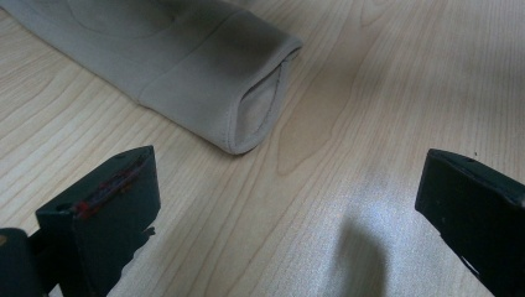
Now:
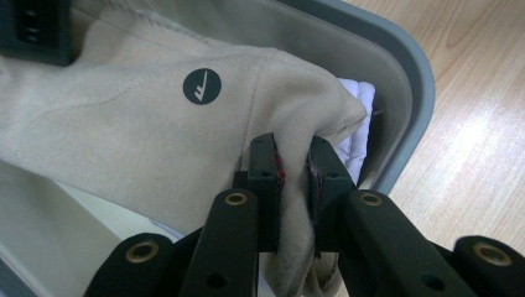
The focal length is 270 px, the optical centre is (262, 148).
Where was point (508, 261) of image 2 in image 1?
on the gripper
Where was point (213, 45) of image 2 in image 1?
out of view
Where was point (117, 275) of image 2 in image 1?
on the gripper
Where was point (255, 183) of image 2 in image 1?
on the gripper
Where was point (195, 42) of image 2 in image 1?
out of view
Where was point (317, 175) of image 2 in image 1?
on the gripper
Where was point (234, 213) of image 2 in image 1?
on the gripper
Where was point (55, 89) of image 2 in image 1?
out of view
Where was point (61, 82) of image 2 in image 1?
out of view
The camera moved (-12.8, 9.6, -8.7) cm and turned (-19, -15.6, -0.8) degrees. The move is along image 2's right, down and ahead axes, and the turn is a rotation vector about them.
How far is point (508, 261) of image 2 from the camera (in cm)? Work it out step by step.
In image 1: it moves with the camera, so can't triangulate
Depth by eye ≈ 5.3 cm
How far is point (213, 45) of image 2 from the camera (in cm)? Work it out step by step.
In image 1: out of view, so can't triangulate
Depth by eye ≈ 14.3 cm
